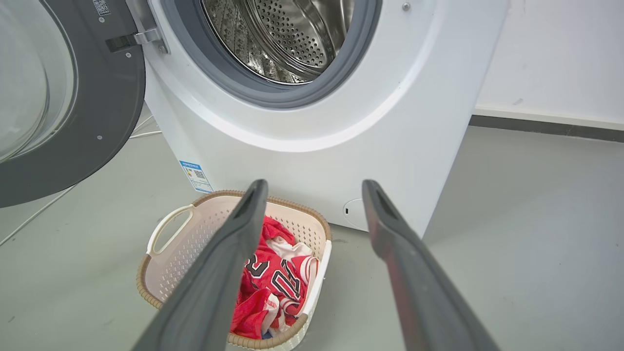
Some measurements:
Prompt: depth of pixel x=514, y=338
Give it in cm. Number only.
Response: 39.8

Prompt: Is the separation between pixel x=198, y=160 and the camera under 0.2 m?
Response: No

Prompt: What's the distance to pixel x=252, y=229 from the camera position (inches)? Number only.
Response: 3.4

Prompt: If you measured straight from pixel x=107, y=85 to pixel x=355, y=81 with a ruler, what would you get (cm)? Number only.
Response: 39.8

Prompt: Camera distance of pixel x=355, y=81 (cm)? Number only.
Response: 35.3

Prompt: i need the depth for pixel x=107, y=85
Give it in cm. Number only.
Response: 38.5

